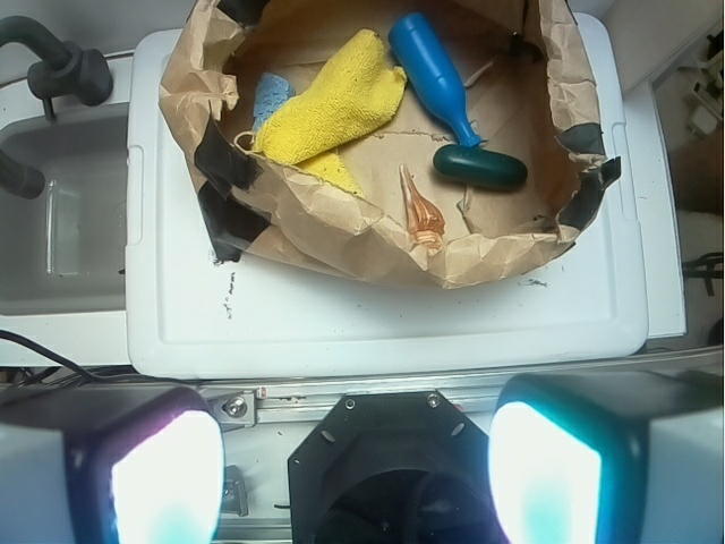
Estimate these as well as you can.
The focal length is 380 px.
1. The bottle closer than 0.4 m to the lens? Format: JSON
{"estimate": true}
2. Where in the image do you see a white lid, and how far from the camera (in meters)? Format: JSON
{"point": [385, 330], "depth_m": 0.284}
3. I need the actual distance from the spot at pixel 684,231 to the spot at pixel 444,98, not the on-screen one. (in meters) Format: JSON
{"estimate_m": 0.240}
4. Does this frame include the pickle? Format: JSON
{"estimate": true}
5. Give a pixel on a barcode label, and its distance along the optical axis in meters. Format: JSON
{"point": null, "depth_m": null}
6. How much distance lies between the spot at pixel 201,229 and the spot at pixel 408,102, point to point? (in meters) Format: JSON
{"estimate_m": 0.193}
